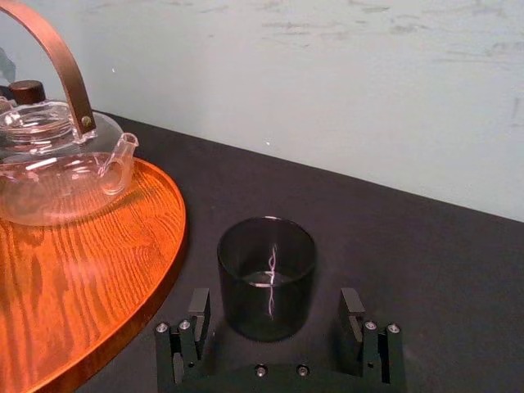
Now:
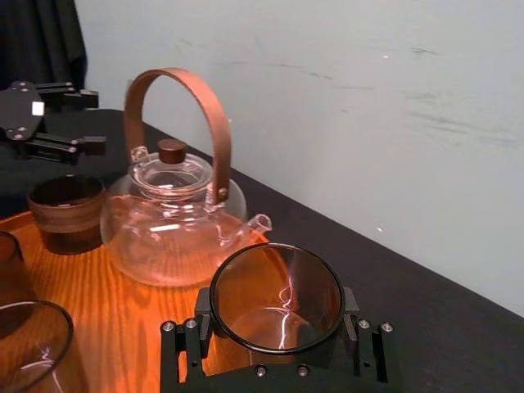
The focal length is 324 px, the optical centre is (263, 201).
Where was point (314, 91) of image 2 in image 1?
[179, 20]
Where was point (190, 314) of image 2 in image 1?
[85, 241]
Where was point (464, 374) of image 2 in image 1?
[330, 233]
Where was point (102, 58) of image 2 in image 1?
out of view
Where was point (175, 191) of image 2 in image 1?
[40, 128]
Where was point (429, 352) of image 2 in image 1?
[304, 225]
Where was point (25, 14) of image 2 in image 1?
out of view
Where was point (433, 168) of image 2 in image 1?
[293, 73]
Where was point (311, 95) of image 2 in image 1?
[178, 25]
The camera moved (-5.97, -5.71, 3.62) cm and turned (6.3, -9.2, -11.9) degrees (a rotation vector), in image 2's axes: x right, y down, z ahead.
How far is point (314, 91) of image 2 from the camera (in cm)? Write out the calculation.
In image 1: (179, 20)
Lens distortion: small
Without the rotation = (179, 20) rotated by (-6.3, 9.2, 11.9) degrees = (268, 60)
Parallax in x = 268 - 314 = -46 px
Pixels from centre = 268 - 263 = 5 px
Depth = (focal length * move right - pixels from centre * move ahead) / parallax = (324 * (-5.97) - 5 * 3.62) / (-46) = (-1934.28 - 18.1) / (-46) = -1952.38 / (-46) = 42.4 cm
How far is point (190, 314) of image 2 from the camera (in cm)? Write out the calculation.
In image 1: (85, 241)
Lens distortion: small
Without the rotation = (85, 241) rotated by (-6.3, 9.2, 11.9) degrees = (138, 243)
Parallax in y = 243 - 314 = -71 px
Pixels from centre = 243 - 201 = 42 px
Depth = (focal length * move down - pixels from centre * move ahead) / parallax = (324 * (-5.71) - 42 * 3.62) / (-71) = (-1850.04 - 152.04) / (-71) = -2002.08 / (-71) = 28.2 cm
